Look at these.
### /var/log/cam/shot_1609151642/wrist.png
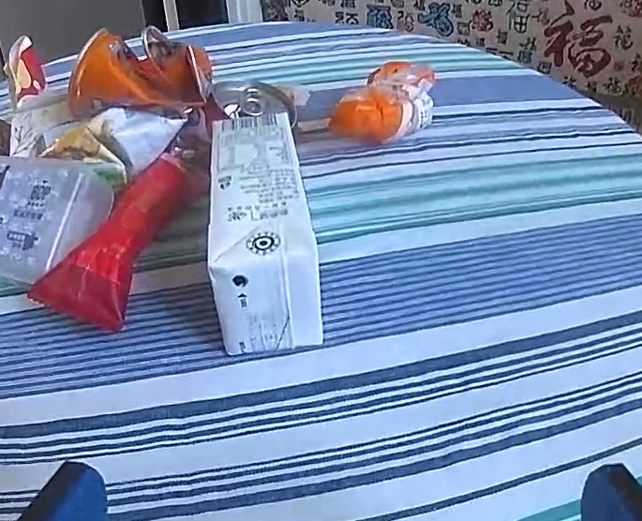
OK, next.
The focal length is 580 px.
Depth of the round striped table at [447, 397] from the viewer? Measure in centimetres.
roughly 20.6 cm

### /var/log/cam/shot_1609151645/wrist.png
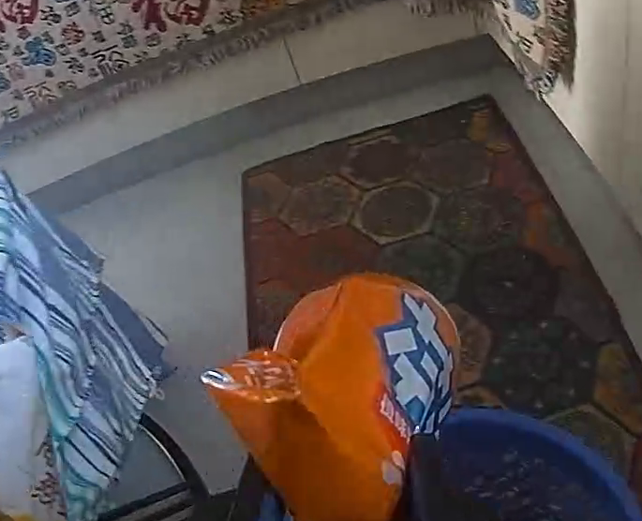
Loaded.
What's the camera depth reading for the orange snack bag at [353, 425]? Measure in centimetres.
roughly 10.7 cm

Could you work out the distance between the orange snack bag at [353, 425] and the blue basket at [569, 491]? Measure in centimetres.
roughly 32.4 cm

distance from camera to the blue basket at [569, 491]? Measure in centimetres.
roughly 35.4 cm

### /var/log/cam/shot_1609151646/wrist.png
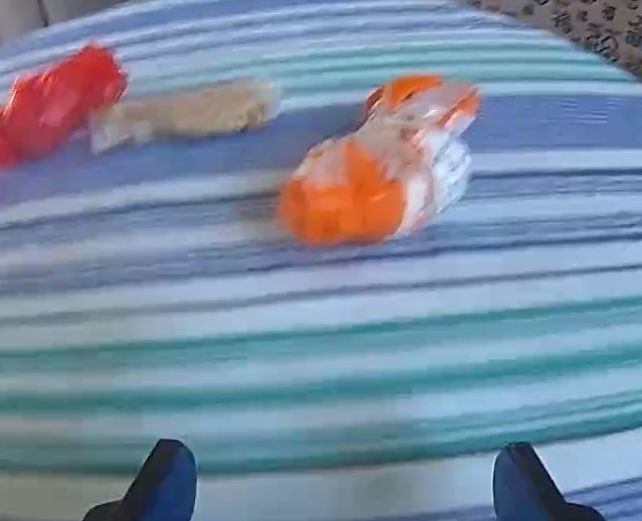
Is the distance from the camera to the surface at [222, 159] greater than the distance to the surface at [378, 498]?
yes

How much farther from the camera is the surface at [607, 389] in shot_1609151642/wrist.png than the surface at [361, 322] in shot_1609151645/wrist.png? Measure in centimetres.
7.6 cm

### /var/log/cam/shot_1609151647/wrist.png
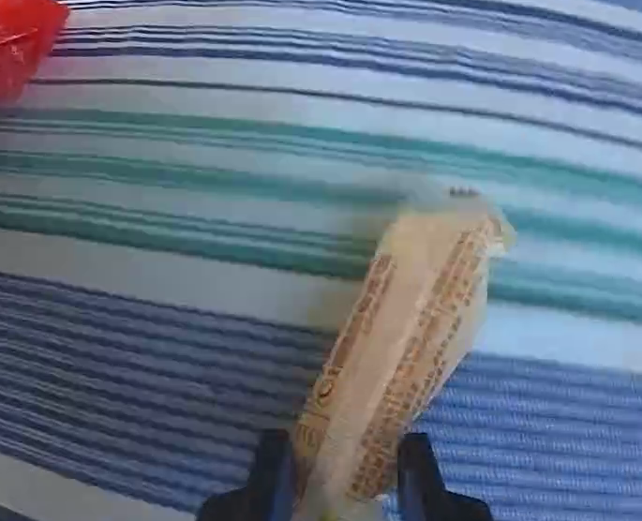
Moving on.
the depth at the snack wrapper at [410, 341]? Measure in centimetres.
roughly 13.2 cm

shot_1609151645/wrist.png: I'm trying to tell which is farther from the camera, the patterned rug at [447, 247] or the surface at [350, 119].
the surface at [350, 119]

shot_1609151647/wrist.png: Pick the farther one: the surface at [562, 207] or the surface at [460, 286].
the surface at [562, 207]

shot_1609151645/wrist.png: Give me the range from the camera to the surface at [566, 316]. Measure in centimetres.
roughly 66.5 cm

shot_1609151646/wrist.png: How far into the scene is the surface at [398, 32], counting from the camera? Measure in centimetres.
roughly 33.5 cm

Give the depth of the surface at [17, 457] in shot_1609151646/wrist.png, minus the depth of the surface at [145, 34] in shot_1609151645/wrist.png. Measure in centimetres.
-69.2 cm

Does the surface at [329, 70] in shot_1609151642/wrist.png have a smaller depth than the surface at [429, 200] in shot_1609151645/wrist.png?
yes

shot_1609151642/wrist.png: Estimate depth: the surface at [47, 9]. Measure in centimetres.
roughly 102.9 cm

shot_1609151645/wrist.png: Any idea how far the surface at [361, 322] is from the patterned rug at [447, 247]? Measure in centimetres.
roughly 68.4 cm

